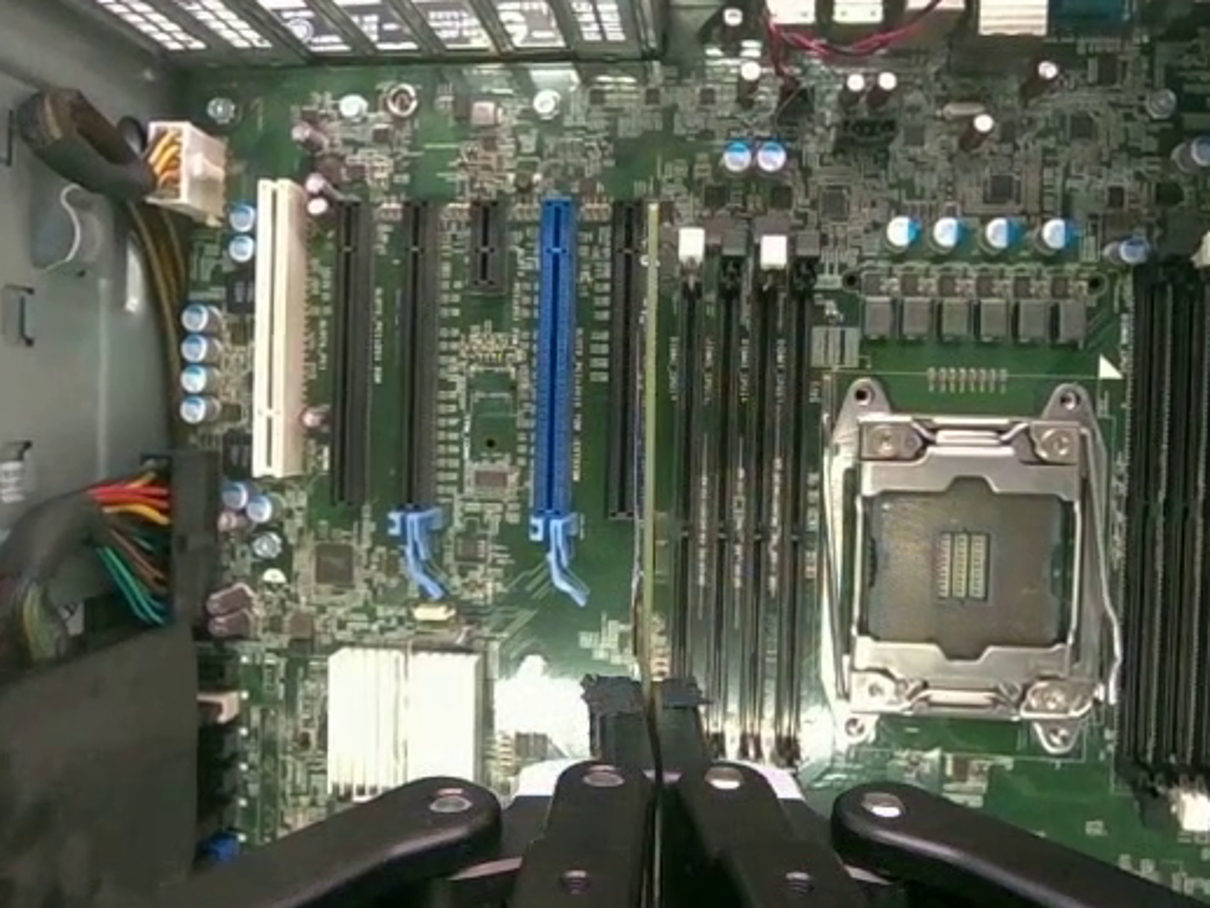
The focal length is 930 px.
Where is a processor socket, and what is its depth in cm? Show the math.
Location: (970, 602)
Opposite edges: (972, 417), (972, 717)
Size in pixels = 717 − 417 = 300 px
Actual size ≈ 8.3 cm
Depth = focal length × actual size / size in pixels = 930 × 8.3 / 300 = 25.7 cm
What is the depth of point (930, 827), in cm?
9.6
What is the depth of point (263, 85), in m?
0.278
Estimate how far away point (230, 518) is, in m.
0.271
